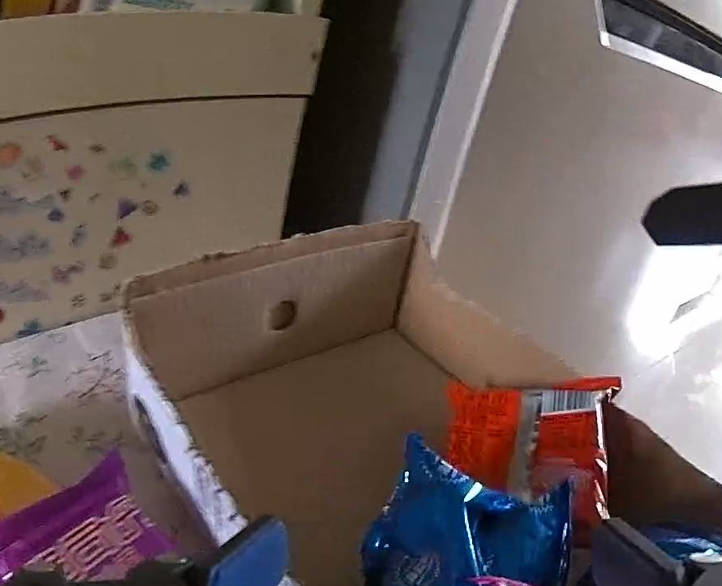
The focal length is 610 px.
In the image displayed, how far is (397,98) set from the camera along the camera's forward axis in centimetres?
46.5

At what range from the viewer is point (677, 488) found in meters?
0.267

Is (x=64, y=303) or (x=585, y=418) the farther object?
(x=64, y=303)

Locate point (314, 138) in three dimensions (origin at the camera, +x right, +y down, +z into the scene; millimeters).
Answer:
(-45, -144, 547)

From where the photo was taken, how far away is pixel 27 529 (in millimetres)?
200

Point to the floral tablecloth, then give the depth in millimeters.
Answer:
[43,368], 350 millimeters

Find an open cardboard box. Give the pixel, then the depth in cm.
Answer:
(302,360), 37.1 cm

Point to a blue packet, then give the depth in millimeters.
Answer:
[465,546], 195 millimeters

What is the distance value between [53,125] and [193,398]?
7.25 inches

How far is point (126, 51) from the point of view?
1.056 feet

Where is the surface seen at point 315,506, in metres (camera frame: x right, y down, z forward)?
(-0.024, 0.104, 0.283)

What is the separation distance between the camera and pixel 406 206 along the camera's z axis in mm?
483

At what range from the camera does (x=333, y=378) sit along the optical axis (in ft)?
1.196

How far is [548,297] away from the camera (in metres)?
0.556

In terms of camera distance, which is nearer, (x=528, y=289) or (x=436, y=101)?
(x=436, y=101)

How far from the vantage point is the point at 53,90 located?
12.06 inches

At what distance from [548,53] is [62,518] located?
1.282 ft

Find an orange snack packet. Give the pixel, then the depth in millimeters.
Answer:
[530,441], 270 millimeters

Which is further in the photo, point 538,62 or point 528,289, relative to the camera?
point 528,289

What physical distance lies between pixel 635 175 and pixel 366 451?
15.34 inches

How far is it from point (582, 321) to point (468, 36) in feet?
1.210
